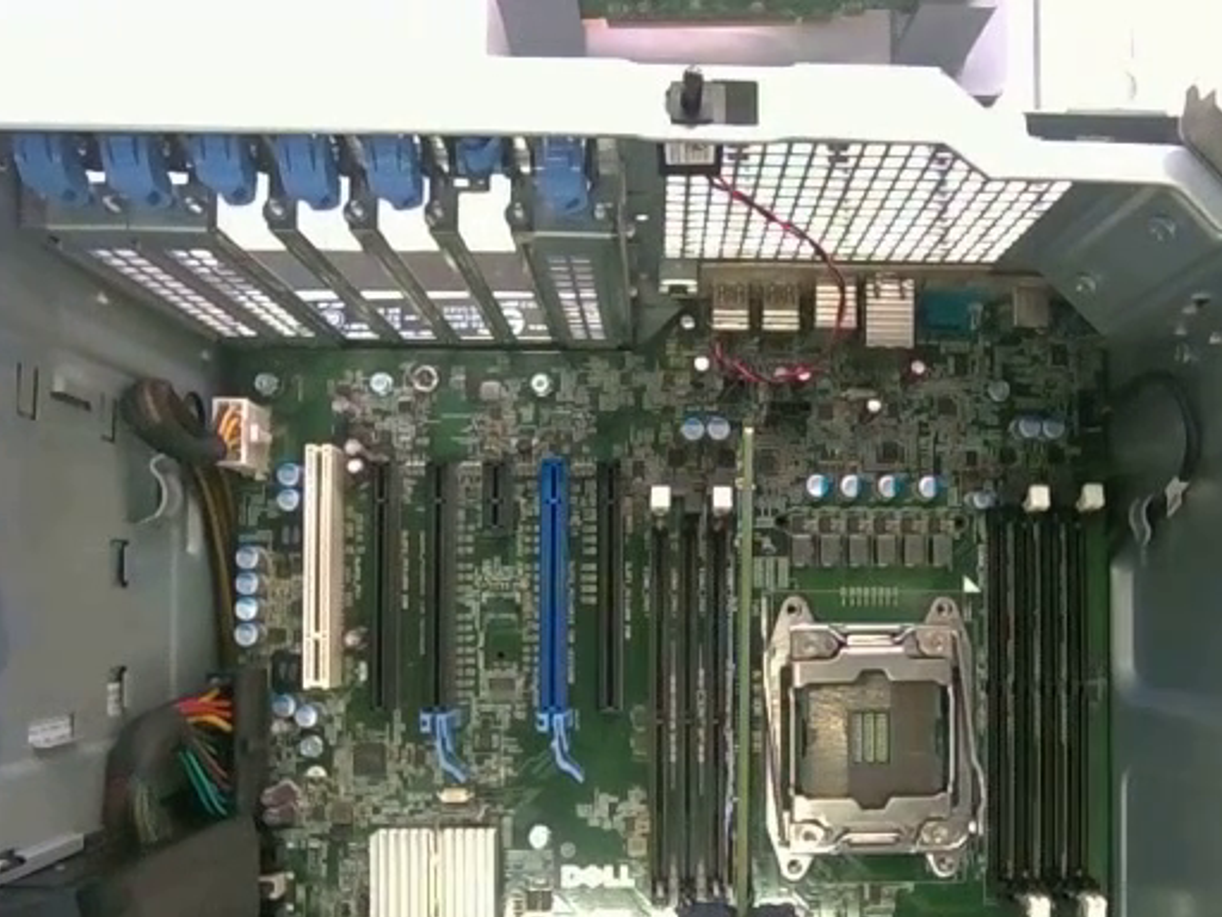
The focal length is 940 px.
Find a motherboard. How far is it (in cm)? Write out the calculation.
Location: (633, 634)
Edges: (276, 717), (1107, 660)
Apparent size = √((1107 - 276)² + (717 - 660)²) = 833 px
True size ≈ 30.6 cm
Depth = focal length × true size / apparent size = 940 × 30.6 / 833 = 34.5 cm
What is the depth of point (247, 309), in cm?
30.1
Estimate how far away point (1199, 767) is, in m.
0.30
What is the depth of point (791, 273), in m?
0.32
